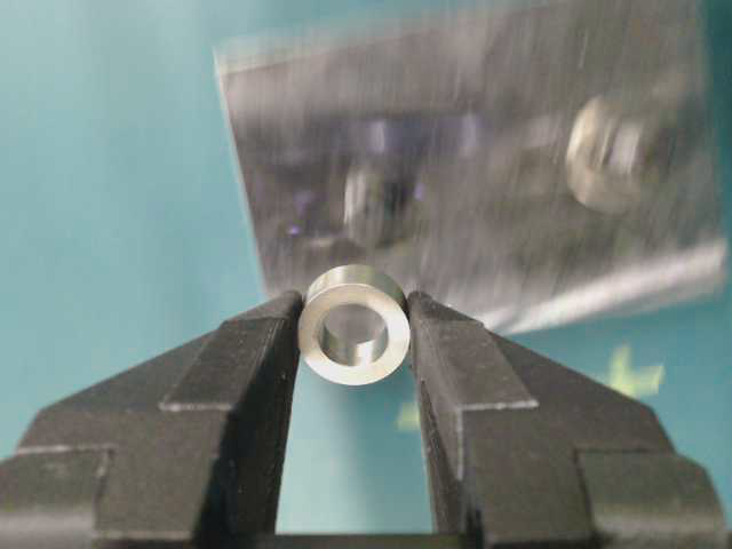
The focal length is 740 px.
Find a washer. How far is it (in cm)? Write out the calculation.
Pixel: (347, 292)
Edges: (354, 265), (354, 384)
Size in the image = 384 − 265 = 119 px
Physical size ≈ 2.6 cm
Depth = focal length × physical size ÷ size in the image = 740 × 2.6 ÷ 119 = 16.2 cm
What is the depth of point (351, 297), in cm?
15.7
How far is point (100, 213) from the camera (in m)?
0.278
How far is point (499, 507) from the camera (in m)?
0.080
